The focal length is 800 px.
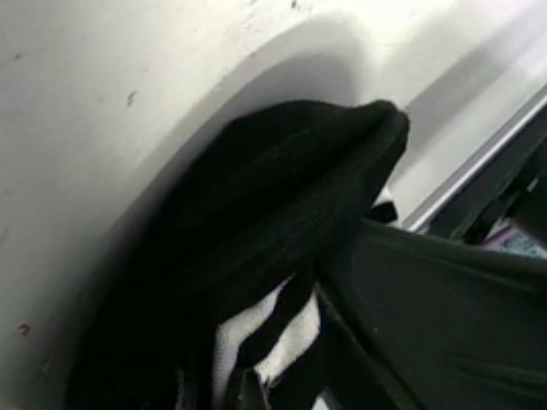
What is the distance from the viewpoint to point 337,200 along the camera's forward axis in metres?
0.136

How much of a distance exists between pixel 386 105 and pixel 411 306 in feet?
0.129

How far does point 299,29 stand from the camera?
0.114m

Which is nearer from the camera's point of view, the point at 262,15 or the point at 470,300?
the point at 262,15

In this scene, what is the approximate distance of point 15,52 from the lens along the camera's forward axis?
0.069m

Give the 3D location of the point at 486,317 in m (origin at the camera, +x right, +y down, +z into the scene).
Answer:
(0.042, 0.022, 0.156)

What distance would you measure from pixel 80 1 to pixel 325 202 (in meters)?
0.068

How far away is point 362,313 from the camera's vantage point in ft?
0.498

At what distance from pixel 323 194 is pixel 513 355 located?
0.053 metres

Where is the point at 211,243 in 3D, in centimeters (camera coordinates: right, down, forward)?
(-0.9, 0.6, 12.1)

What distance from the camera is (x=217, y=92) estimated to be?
10.6 centimetres

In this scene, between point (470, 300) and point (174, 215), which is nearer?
point (174, 215)

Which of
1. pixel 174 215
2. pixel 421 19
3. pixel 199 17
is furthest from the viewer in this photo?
pixel 421 19

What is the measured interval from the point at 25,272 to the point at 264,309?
0.058 m

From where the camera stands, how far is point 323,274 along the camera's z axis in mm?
155

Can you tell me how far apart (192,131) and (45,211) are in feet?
0.083

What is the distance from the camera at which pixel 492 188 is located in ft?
1.174

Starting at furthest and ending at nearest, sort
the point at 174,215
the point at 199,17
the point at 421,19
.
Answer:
the point at 421,19 → the point at 174,215 → the point at 199,17

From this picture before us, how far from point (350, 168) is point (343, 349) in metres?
0.044

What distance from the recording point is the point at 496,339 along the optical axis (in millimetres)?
154

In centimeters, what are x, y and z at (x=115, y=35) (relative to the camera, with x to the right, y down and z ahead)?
(-1.6, -1.6, 8.0)

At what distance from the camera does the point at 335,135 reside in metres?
0.132

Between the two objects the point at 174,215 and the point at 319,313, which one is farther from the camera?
the point at 319,313
